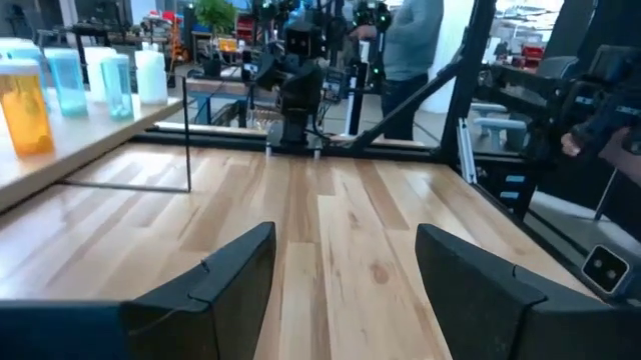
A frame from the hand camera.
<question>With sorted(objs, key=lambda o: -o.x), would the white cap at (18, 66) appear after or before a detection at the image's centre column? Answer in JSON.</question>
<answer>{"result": "after"}</answer>
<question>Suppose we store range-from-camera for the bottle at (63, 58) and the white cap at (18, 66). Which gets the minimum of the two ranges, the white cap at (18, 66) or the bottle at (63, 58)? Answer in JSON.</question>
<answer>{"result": "the white cap"}</answer>
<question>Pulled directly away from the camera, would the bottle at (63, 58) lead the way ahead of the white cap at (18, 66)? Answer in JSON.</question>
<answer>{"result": "yes"}</answer>
